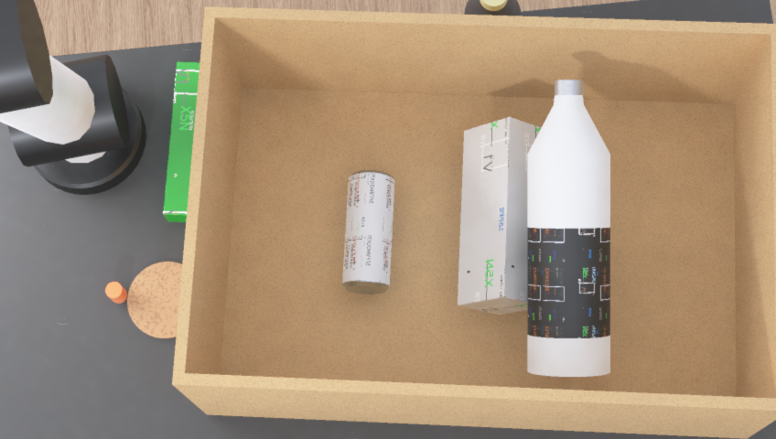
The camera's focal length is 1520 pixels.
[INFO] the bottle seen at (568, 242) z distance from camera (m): 1.6
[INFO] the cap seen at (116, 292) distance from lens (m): 1.7
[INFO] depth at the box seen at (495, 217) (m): 1.7
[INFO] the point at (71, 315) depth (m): 1.7
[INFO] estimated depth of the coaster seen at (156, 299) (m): 1.7
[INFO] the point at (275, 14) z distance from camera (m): 1.6
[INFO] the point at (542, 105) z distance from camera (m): 1.8
